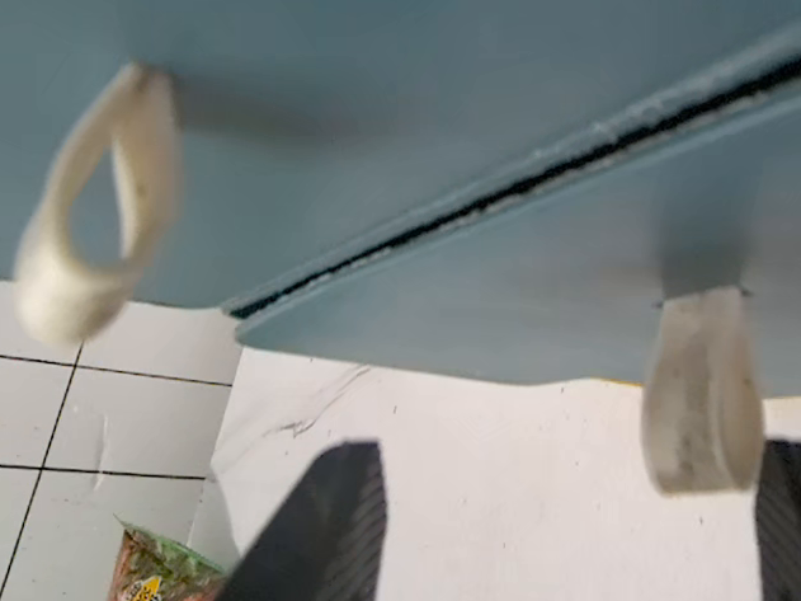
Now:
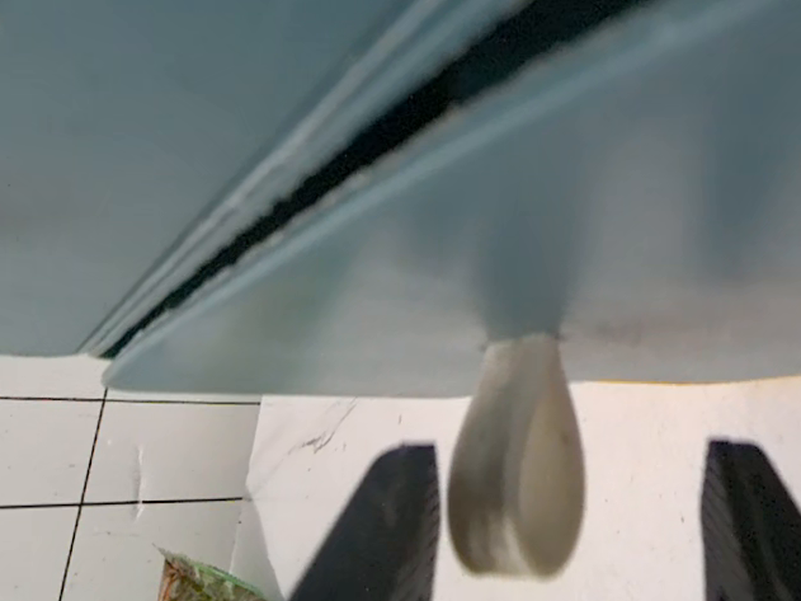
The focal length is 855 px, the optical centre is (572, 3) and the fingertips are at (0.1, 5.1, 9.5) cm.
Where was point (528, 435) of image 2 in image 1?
[724, 372]
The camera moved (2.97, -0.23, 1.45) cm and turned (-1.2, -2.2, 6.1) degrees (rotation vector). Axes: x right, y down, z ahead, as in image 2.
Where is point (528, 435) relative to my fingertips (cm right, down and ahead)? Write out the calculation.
In image 1: (724, 372)
Lens distortion: small
With the camera's turn undone = (724, 372) rotated by (1.2, 2.2, -6.1) degrees = (794, 334)
Disparity in x = 794 - 528 = 266 px
Pixels from centre = 794 - 572 = 222 px
Depth = (focal length × move right - pixels from centre × move ahead) / disparity = (855 × 2.97 - 222 × 1.45) / 266 = (2539.35 - 321.9) / 266 = 2217.45 / 266 = 8.3 cm
Right of the camera ≈ -0.4 cm
Down from the camera ≈ 3.9 cm
From the fingertips = (right, down, depth) - fingertips = (-0.4, 3.9, 8.3) - (0.1, 5.1, 9.5) = (-0.5, -1.2, -1.2) cm
Would the fingertips close on that exact spot? maybe
